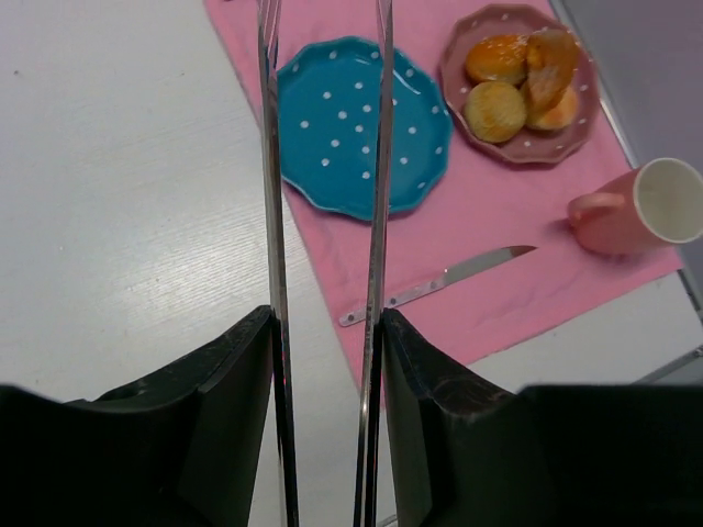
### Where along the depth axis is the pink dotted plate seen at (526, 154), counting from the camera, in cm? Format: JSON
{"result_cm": 48.0}

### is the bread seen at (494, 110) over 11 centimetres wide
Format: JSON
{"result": false}

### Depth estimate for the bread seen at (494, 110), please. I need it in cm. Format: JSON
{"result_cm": 43.6}

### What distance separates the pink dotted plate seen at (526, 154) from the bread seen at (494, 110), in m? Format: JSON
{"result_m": 0.075}

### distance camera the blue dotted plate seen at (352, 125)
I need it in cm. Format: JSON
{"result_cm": 45.1}

